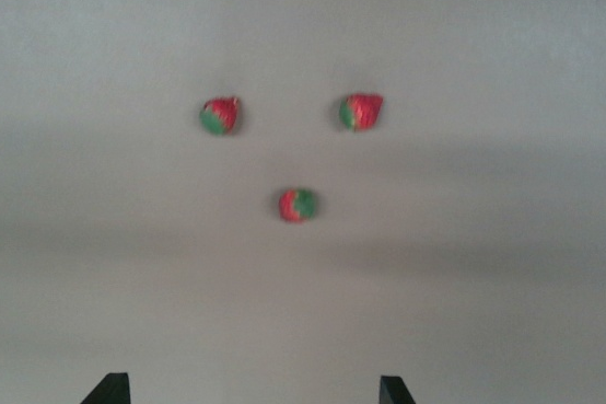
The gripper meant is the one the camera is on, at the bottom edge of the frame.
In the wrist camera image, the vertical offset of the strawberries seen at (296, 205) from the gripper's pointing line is 5.7 cm up.
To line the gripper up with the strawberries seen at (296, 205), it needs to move 2.2 cm to the right.
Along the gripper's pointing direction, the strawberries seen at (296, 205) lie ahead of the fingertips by 22.6 cm.
